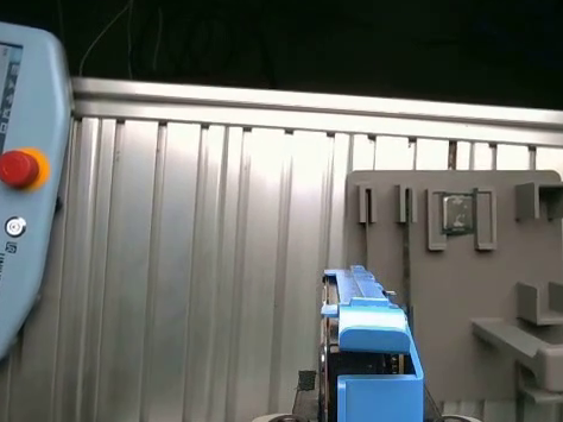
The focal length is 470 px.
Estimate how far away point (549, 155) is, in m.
0.462
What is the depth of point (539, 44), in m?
1.329
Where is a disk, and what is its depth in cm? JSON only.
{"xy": [374, 376], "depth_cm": 10.9}
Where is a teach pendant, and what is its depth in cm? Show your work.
Location: (1, 193)
Edge pixels: (13, 25), (13, 342)
Size in pixels = 342 - 25 = 317 px
Real size ≈ 27.6 cm
Depth = focal length · real size / size in pixels = 470 · 27.6 / 317 = 40.9 cm
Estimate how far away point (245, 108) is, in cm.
44.9
